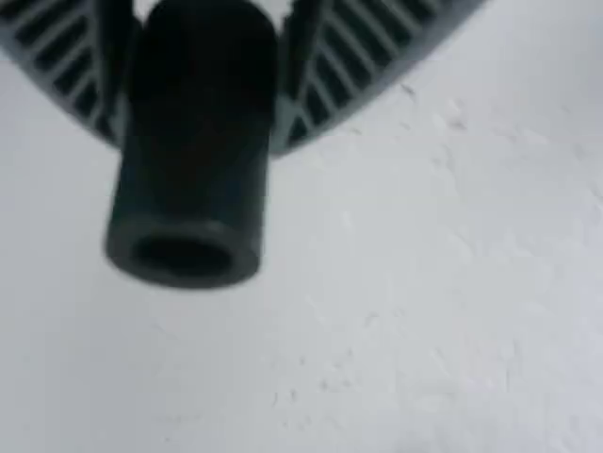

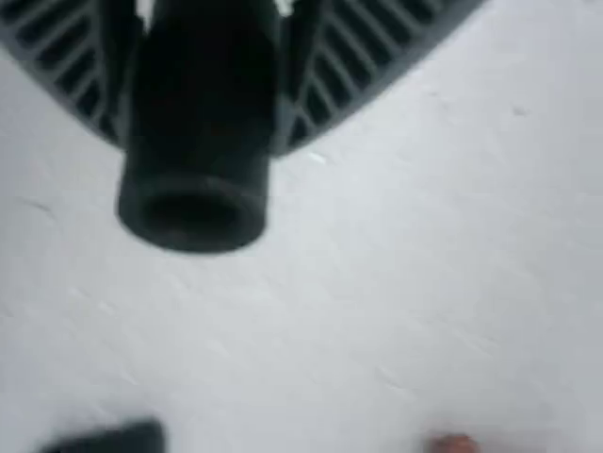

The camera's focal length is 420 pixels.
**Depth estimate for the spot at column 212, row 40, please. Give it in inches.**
Roughly 2.4 inches.

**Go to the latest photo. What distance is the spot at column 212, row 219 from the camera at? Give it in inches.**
Approximately 2.6 inches.

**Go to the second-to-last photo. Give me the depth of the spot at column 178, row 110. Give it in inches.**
The depth is 2.4 inches.

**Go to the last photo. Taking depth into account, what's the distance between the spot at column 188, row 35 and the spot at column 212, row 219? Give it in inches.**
The distance is about 1.1 inches.

